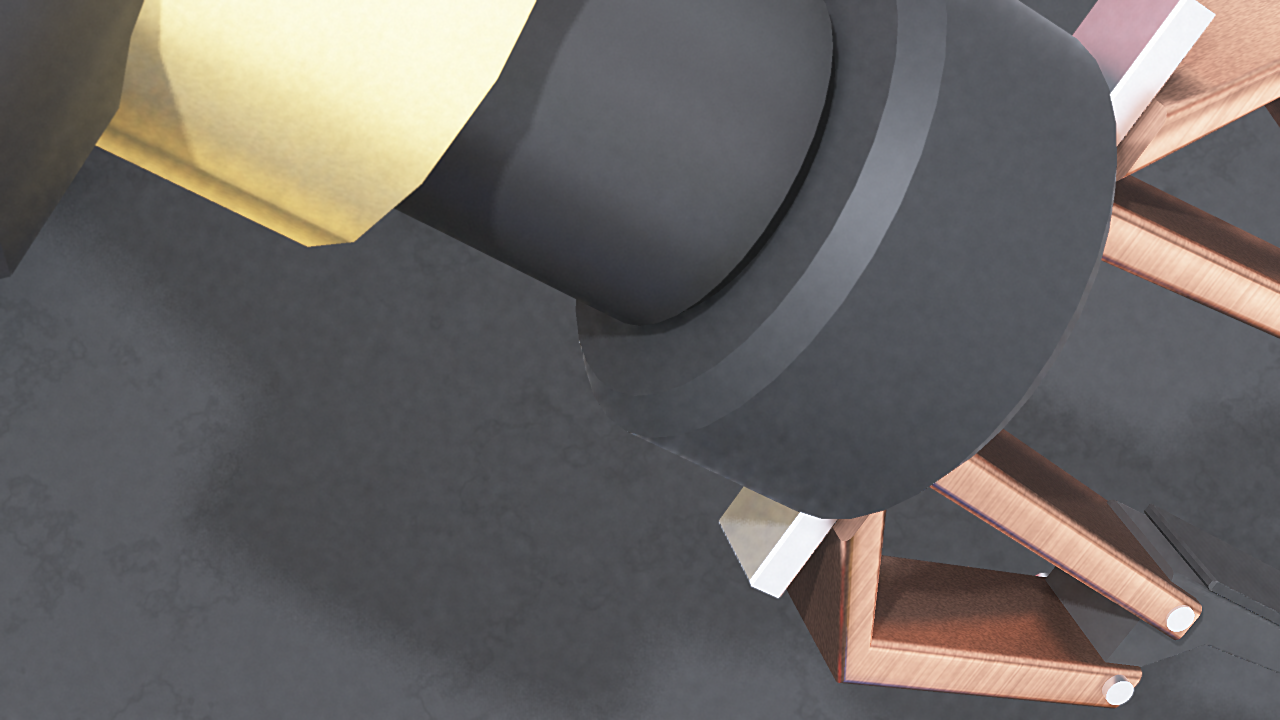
**I need the actual distance from the spot at [179, 210] to the spot at [758, 241], not the on-screen one.**
Roughly 37.7 centimetres.

**Is it the spot at [758, 241] or the spot at [1019, 471] that's farther from the camera?**
The spot at [1019, 471].

**Depth of the spot at [1099, 197] from the viewer?**
Roughly 26.1 centimetres.

**Camera-to-spot at [179, 210] range?**
Roughly 60.2 centimetres.

